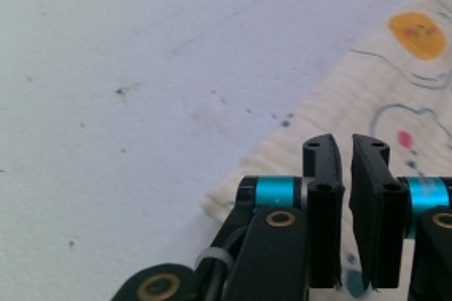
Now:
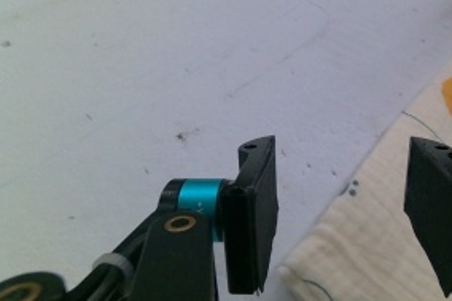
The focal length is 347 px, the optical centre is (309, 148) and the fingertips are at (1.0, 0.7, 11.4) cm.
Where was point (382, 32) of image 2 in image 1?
out of view
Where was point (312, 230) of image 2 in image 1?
[241, 162]
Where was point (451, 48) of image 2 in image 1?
out of view
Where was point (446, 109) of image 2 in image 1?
[397, 40]
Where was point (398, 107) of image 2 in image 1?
[347, 49]
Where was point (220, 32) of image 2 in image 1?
out of view
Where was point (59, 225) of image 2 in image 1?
out of view
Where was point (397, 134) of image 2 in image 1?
[343, 67]
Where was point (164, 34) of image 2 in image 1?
[114, 0]
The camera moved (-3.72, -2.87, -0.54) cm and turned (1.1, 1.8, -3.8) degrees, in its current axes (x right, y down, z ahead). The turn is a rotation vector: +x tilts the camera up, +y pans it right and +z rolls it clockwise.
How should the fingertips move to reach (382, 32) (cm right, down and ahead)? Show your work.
In image 1: out of view, so can't triangulate
Estimated depth ≈ 27.5 cm
Right of the camera = (x − centre x) × depth / focal length = (382 − 309) × 27.5 / 347 = 5.8 cm
Down from the camera = (y − centre y) × depth / focal length = (32 − 148) × 27.5 / 347 = -9.2 cm
From the fingertips = (right, down, depth) − fingertips = (5.8, -9.2, 27.5) − (1.0, 0.7, 11.4) = (4.8, -9.9, 16.1) cm
Between the fingers? no
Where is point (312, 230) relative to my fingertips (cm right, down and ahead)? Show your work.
In image 1: (241, 162)
Lens distortion: small
With the camera's turn undone = (241, 162) rotated by (-1.1, -1.8, 3.8) degrees = (229, 164)
Parallax in x = 229 − 312 = -83 px
Pixels from centre = 229 − 309 = -80 px
Depth = (focal length × move right − pixels from centre × move ahead) / parallax = (347 × (-3.72) − (-80) × (-0.54)) / (-83) = (-1290.84 − 43.2) / (-83) = -1334.04 / (-83) = 16.1 cm
Right of the camera = (x − centre x) × depth / focal length = (312 − 309) × 16.1 / 347 = 0.1 cm
Down from the camera = (y − centre y) × depth / focal length = (230 − 148) × 16.1 / 347 = 3.8 cm
From the fingertips = (right, down, depth) − fingertips = (0.1, 3.8, 16.1) − (1.0, 0.7, 11.4) = (-0.9, 3.1, 4.7) cm
Between the fingers? no
